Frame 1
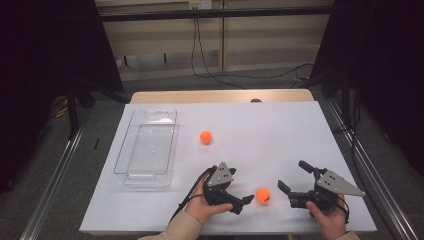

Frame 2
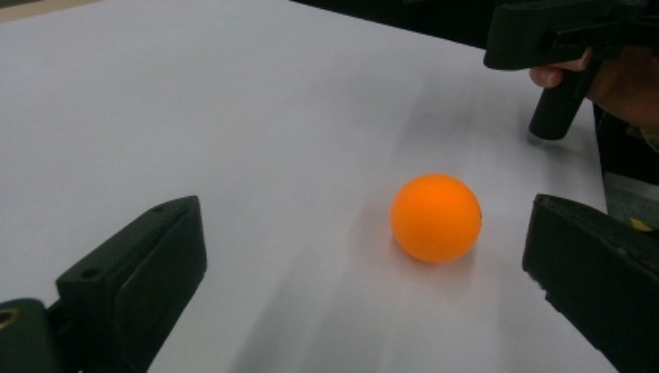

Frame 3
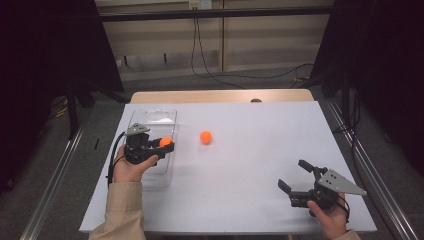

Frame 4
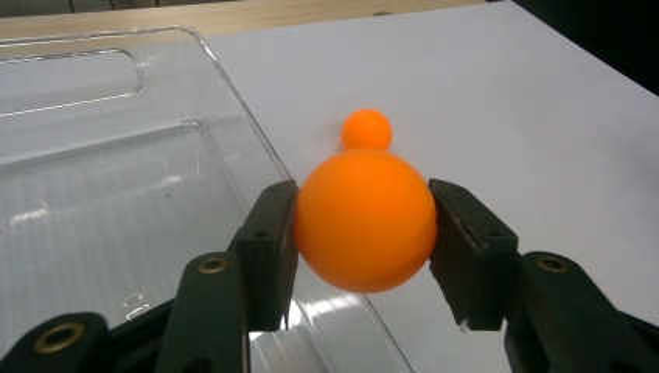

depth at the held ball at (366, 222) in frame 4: 72 millimeters
